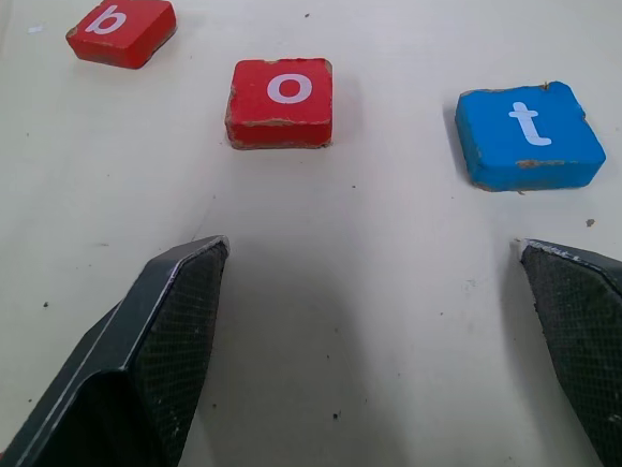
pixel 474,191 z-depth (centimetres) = 12.1
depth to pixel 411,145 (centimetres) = 13.0
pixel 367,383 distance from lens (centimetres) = 9.2
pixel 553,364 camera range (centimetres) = 8.7
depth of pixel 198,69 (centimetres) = 15.3
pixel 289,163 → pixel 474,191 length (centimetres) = 5.5
